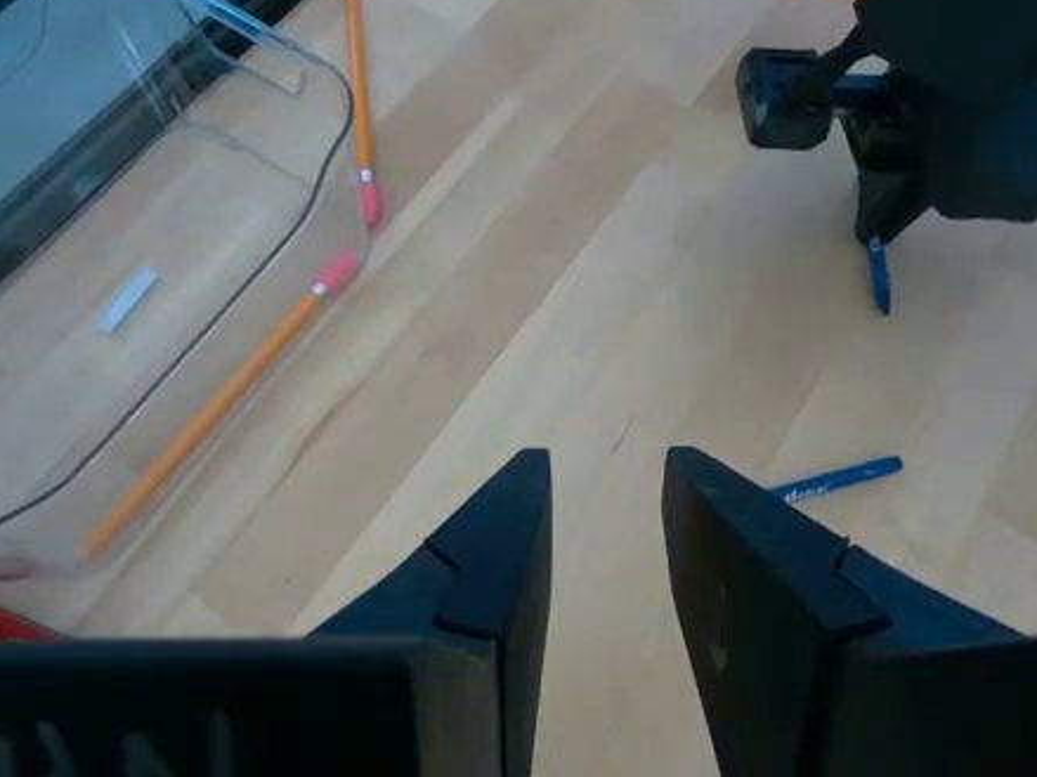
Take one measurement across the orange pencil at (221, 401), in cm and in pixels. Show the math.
Physical size ≈ 19.3 cm
Edge pixels: (88, 547), (358, 252)
Apparent size = √((358 − 88)² + (547 − 252)²) = 400 px
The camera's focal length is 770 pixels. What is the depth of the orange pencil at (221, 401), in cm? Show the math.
Depth = focal length × physical size / apparent size = 770 × 19.3 / 400 = 37.2 cm
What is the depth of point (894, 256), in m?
0.420
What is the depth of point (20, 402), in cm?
37.9
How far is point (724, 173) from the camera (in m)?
0.438
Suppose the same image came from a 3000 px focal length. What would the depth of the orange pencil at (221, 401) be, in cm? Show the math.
Depth = focal length × physical size / apparent size = 3000 × 19.3 / 400 = 144.8 cm
